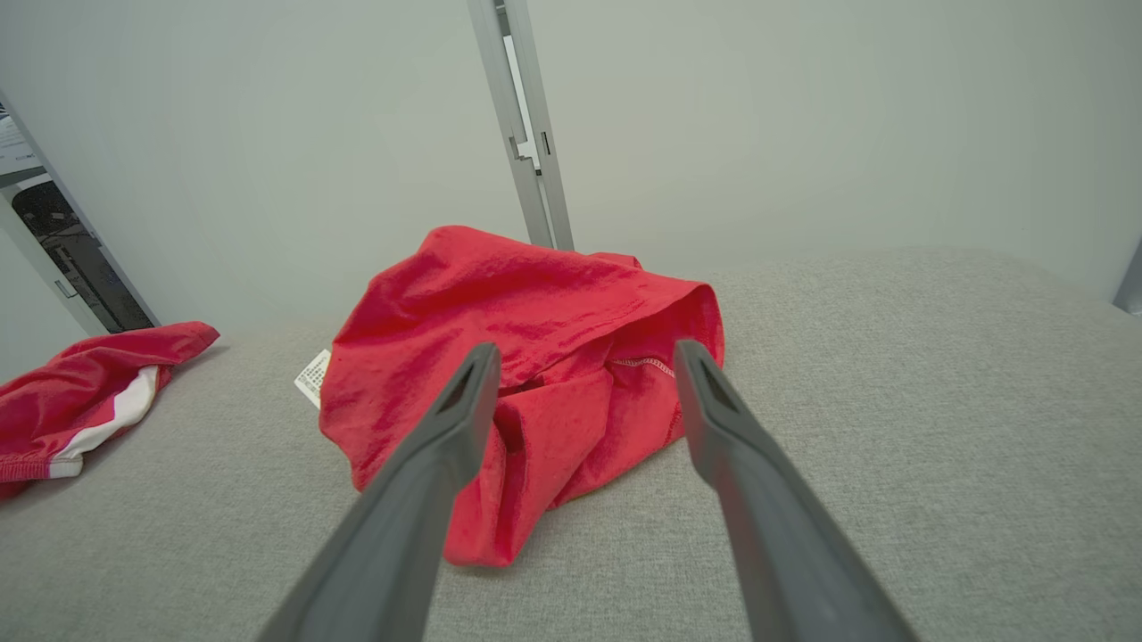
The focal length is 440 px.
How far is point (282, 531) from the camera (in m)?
0.269
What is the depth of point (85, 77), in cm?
74.3
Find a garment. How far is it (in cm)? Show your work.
Location: (584, 317)
Edge pixels: (424, 241), (605, 484)
Span in the image = √((605 − 424)² + (484 − 241)²) = 303 px
Real span ≈ 17.7 cm
Depth = focal length × real span / span in the image = 440 × 17.7 / 303 = 25.7 cm
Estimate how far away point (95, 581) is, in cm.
26.6
